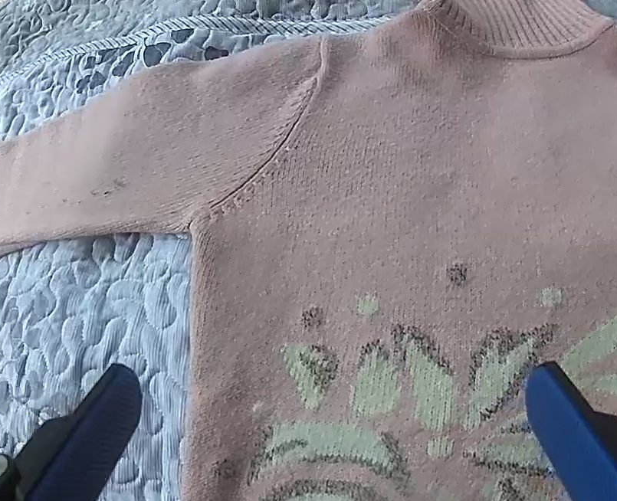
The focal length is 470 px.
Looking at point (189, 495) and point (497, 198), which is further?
point (497, 198)

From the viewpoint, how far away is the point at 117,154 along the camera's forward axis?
339mm

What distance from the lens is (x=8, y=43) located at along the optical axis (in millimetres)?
464

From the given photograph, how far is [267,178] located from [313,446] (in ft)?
0.563

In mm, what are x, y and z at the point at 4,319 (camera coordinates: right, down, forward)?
(-234, 54, 304)

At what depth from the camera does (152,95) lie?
0.352m

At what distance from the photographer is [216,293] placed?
10.74 inches

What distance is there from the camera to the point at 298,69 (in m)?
0.347

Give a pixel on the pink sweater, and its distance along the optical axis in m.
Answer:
[486, 197], 0.280 m

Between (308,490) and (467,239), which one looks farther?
(467,239)

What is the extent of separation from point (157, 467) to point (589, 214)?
0.304 m

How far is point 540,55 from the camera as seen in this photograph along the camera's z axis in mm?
322

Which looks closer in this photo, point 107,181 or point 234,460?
point 234,460

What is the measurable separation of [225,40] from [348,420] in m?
0.323

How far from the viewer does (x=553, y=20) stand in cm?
33.1

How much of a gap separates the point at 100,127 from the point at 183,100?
0.077 metres

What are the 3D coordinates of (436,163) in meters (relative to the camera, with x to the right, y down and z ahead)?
(0.084, -0.058, 0.300)

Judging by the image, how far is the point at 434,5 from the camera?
31.5 cm
